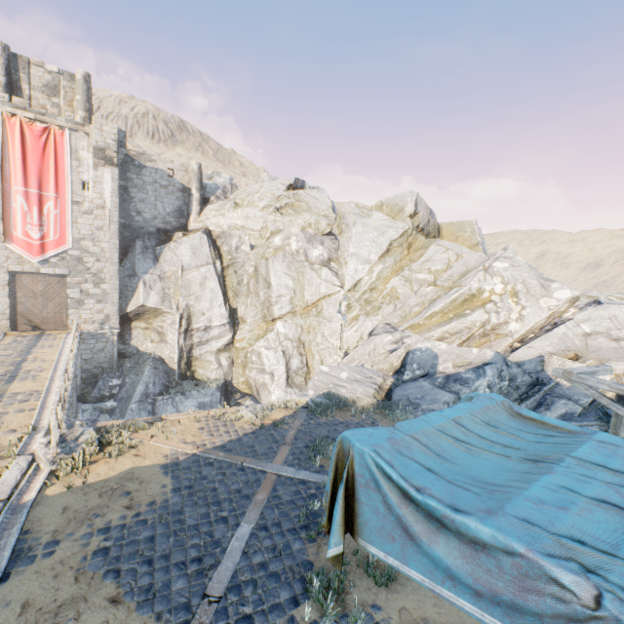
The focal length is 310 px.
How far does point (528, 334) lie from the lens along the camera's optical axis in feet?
50.8

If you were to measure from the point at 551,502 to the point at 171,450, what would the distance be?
336 inches

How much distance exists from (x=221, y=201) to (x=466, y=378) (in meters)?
26.0

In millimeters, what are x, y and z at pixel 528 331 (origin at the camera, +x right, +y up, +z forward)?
(10381, -910, 14930)

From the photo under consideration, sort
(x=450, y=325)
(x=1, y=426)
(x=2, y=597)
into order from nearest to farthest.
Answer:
(x=2, y=597) → (x=1, y=426) → (x=450, y=325)

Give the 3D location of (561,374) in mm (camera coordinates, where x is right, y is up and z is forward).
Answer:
(6235, -1574, 7809)

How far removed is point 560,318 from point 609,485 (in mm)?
16301

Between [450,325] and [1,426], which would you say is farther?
[450,325]

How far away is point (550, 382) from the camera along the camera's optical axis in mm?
12844

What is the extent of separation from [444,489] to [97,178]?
2758 cm

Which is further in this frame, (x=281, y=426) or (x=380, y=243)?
(x=380, y=243)

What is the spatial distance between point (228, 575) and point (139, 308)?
23293mm

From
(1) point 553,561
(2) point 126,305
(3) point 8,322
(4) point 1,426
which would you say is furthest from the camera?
(2) point 126,305

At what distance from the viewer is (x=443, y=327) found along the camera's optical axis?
1606cm

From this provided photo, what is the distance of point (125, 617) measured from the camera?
437 centimetres

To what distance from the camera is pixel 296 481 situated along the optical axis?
298 inches

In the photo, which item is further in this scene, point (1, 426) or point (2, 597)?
point (1, 426)

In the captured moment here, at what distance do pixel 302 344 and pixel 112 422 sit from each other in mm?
14153

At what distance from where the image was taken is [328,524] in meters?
3.80

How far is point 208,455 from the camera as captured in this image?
8.30m

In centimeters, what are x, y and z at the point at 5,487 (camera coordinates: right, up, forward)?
(-640, -365, 651)

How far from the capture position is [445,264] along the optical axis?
72.4 ft

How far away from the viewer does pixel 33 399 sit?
35.5ft
